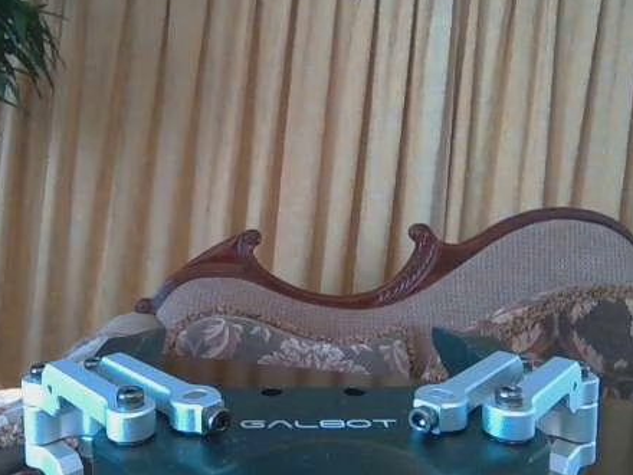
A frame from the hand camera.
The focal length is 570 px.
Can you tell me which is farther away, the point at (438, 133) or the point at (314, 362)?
That would be the point at (438, 133).
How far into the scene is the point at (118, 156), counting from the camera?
Roughly 2.25 m.
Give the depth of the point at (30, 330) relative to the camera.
Maybe 2.22 m.
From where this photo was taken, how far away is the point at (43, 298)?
The camera is 2.22 m from the point at (43, 298).
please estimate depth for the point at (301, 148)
I'd say 2.32 m.
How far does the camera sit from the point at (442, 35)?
It's 2.32 m away.
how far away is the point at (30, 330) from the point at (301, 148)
It comes to 1.32 m.
